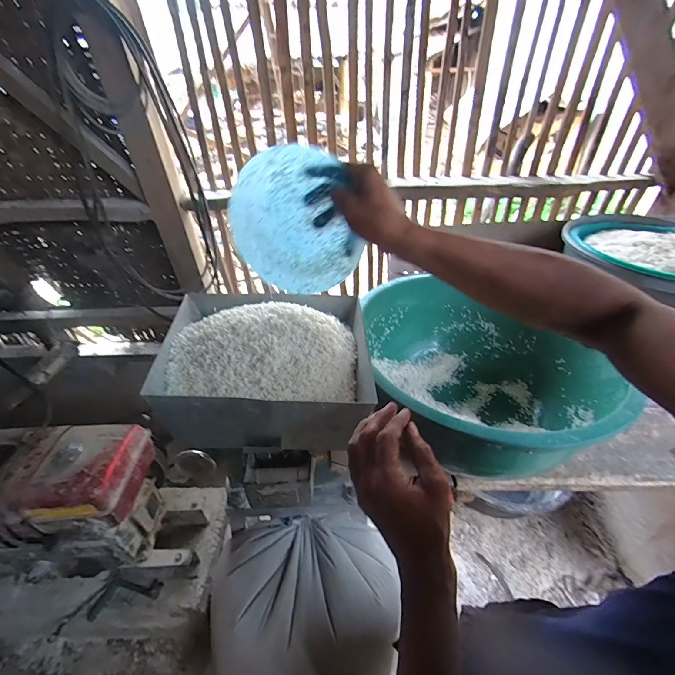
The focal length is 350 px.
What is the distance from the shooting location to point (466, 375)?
0.760m

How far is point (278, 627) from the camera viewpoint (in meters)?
0.726

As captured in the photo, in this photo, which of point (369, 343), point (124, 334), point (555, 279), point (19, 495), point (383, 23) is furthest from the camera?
point (124, 334)

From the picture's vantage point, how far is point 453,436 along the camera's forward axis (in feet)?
1.434

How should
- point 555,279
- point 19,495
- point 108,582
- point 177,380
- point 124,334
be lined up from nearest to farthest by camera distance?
1. point 555,279
2. point 177,380
3. point 19,495
4. point 108,582
5. point 124,334

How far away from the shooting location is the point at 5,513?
30.66 inches

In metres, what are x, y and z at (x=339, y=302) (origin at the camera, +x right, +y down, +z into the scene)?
(0.003, -0.059, 0.582)

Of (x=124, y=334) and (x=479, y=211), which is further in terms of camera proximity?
(x=124, y=334)

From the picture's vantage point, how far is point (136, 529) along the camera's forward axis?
3.136 ft

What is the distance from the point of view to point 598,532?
48.56 inches

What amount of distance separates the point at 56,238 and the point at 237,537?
1110 millimetres

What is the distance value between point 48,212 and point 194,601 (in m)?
1.255

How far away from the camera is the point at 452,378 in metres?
0.750

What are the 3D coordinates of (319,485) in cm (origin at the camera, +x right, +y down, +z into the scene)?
(-4.6, 37.5, 87.9)

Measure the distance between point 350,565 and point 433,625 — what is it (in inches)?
22.38

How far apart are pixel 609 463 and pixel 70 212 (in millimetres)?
1495

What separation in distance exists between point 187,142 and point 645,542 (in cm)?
175.9

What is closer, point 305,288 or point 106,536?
point 305,288

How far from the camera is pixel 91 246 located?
117.5 cm

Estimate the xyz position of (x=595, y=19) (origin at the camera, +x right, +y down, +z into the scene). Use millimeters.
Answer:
(738, -909, 991)

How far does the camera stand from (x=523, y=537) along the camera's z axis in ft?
4.144

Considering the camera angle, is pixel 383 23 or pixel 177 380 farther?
pixel 383 23

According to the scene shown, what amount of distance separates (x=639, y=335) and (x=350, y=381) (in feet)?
1.027
